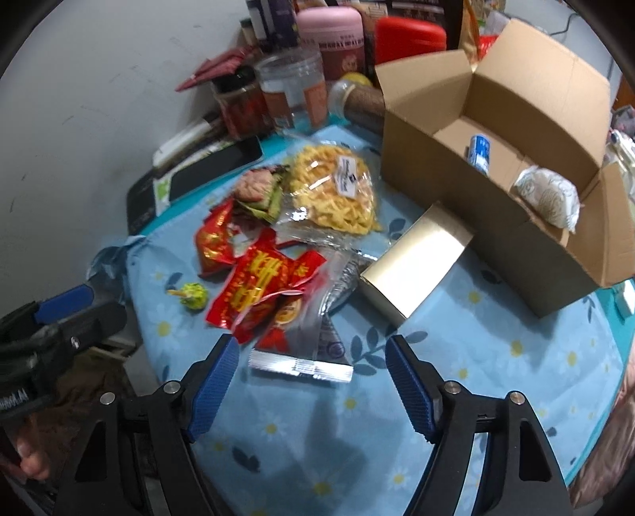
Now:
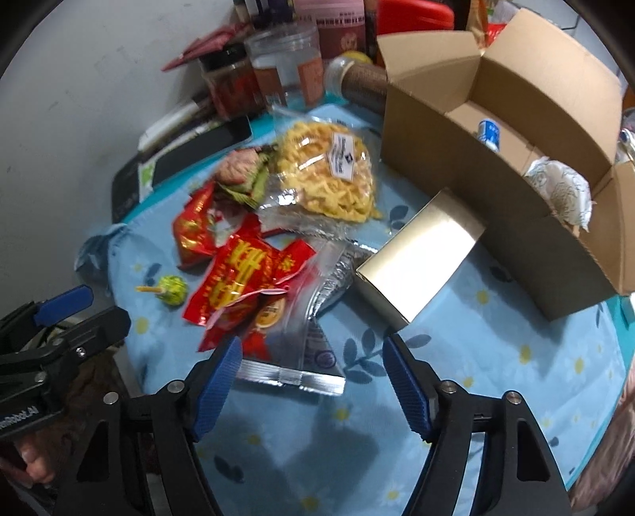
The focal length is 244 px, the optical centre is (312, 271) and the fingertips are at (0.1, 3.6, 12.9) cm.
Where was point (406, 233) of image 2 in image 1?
[403, 243]
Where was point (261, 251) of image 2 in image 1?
[278, 260]
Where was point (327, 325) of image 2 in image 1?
[336, 322]
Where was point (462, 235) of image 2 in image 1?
[452, 242]
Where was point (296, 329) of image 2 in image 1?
[311, 324]
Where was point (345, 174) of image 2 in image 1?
[349, 192]
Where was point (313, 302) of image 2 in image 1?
[325, 300]
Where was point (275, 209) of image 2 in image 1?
[290, 224]
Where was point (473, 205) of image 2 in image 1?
[462, 216]
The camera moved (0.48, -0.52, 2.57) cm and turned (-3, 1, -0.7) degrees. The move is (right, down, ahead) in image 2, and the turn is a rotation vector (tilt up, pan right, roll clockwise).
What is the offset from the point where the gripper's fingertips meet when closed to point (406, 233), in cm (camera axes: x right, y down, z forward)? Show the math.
Same point in image 1: (403, 243)
Lens distortion: small
Corrected for the turn = (403, 243) rotated by (3, -1, 0.7) degrees = (399, 231)
Shift in x = 399 - 406 = -7 px, too small to triangulate
Estimated depth ≈ 14.5 cm
Right of the camera ≈ 6.0 cm
Down from the camera ≈ -2.4 cm
From the fingertips = (right, down, depth) - fingertips = (6.0, -2.4, 14.5) - (0.1, 3.6, 12.9) = (5.9, -6.0, 1.6) cm
Between the fingers? no
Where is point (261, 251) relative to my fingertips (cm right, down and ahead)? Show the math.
Same point in image 1: (278, 260)
Lens distortion: small
Corrected for the turn = (278, 260) rotated by (3, -1, 0.7) degrees = (274, 247)
Shift in x = 274 - 261 = 13 px
Pixels from centre = 274 - 312 = -38 px
Depth = (focal length * move right - pixels from centre * move ahead) / shift = (244 * 0.48 - (-38) * 2.57) / 13 = (117.12 - (-97.66)) / 13 = 214.78 / 13 = 16.5 cm
Right of the camera = (x - centre x) * depth / focal length = (261 - 312) * 16.5 / 244 = -3.4 cm
Down from the camera = (y - centre y) * depth / focal length = (251 - 271) * 16.5 / 244 = -1.4 cm
From the fingertips = (right, down, depth) - fingertips = (-3.4, -1.4, 16.5) - (0.1, 3.6, 12.9) = (-3.5, -5.0, 3.6) cm
Between the fingers? no
